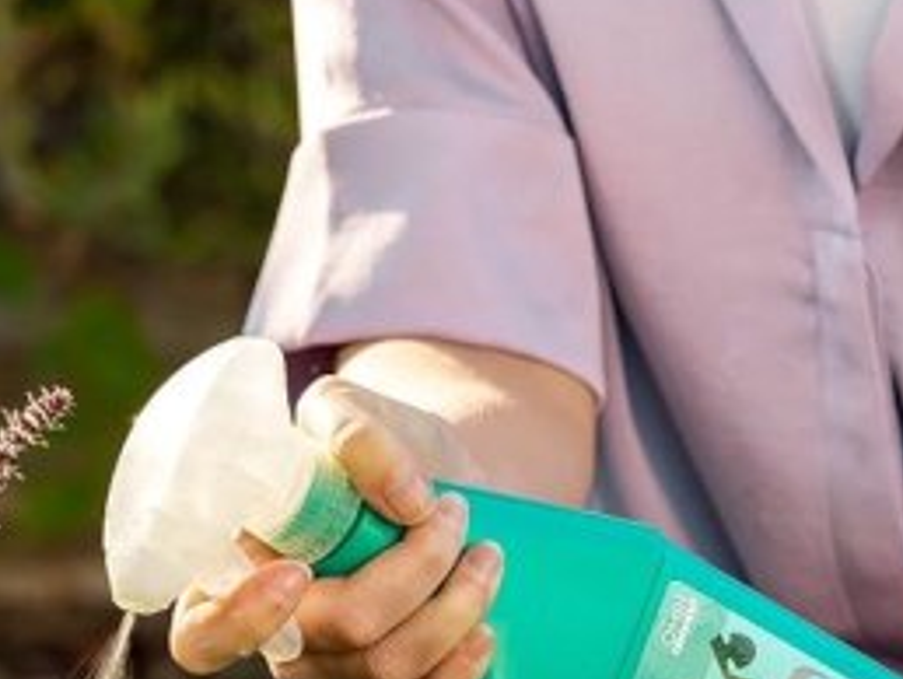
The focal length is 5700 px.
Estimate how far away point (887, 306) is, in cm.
223.3
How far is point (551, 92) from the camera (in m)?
2.29
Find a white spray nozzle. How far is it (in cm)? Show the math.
Position in the image: (204, 477)
Edge pixels: (138, 614), (271, 344)
Apparent size = sqrt((271 - 138)**2 + (614 - 344)**2) = 301 px
Physical size ~ 9.5 cm
Depth = focal length * physical size / apparent size = 5700 * 9.5 / 301 = 179.9 cm
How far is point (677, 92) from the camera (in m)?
2.23
